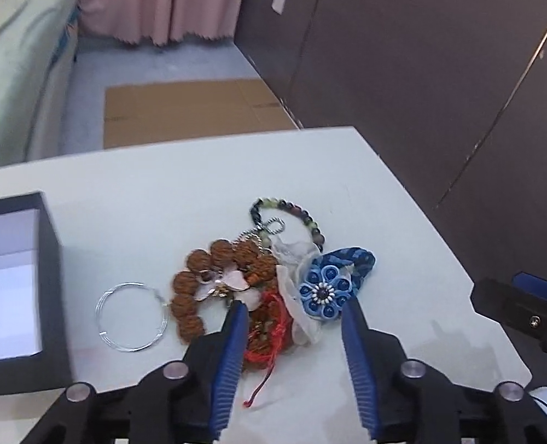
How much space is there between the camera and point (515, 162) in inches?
20.20

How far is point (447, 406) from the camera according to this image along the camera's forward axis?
0.059 m

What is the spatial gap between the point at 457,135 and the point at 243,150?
1.704ft

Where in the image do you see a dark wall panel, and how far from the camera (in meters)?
[488, 26], 0.484 meters

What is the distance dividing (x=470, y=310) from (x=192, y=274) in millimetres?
246

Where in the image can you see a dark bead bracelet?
(292,210)

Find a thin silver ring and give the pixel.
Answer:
[131, 323]

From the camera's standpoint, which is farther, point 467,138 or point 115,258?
point 467,138

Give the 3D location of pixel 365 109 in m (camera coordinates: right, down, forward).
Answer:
(0.254, -0.316, 0.879)

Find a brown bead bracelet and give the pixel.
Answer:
[209, 267]

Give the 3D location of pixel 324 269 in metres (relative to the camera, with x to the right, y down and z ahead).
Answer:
(0.037, 0.034, 0.241)

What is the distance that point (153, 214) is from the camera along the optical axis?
0.900ft

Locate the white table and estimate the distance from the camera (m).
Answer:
(165, 196), 0.291 m

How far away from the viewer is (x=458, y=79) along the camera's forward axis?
0.591 metres

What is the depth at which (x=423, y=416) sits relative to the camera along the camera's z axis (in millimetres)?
58

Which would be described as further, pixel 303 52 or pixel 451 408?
pixel 303 52

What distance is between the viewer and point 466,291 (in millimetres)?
281

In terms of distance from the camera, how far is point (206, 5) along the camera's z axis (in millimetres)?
1350

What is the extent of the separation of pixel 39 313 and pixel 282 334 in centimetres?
14.0

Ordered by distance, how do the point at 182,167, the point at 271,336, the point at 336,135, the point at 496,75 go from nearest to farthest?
the point at 271,336 < the point at 182,167 < the point at 336,135 < the point at 496,75

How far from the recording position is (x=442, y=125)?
2.158 feet

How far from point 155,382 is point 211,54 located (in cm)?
170.3
